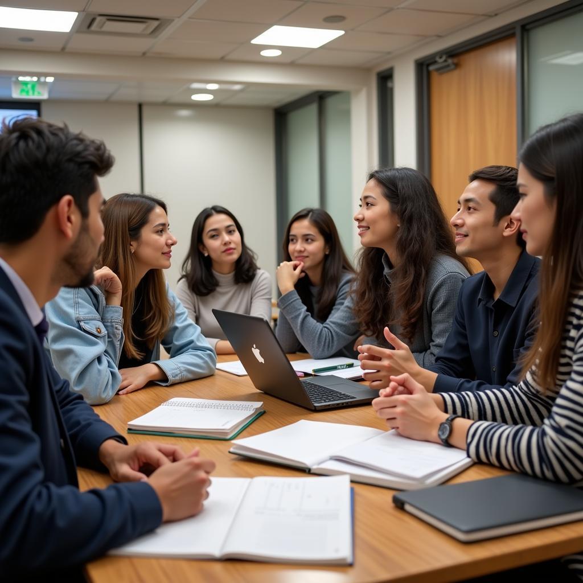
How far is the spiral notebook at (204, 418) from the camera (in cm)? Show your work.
Edges: (130, 421), (247, 427)
Actual size ~ 28.5 cm
Apparent size = sqrt((247 - 130)**2 + (427 - 421)**2) = 117 px
Focal length ~ 690 px
Depth = focal length * actual size / apparent size = 690 * 28.5 / 117 = 168.1 cm
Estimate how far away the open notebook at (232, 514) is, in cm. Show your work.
Edges: (111, 552), (354, 552)
Actual size ~ 37.1 cm
Apparent size = 354 - 111 = 243 px
Depth = focal length * actual size / apparent size = 690 * 37.1 / 243 = 105.3 cm
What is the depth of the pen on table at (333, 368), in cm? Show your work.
Edges: (312, 372), (354, 364)
Actual size ~ 14.9 cm
Apparent size = sqrt((354 - 312)**2 + (372 - 364)**2) = 43 px
Depth = focal length * actual size / apparent size = 690 * 14.9 / 43 = 239.1 cm
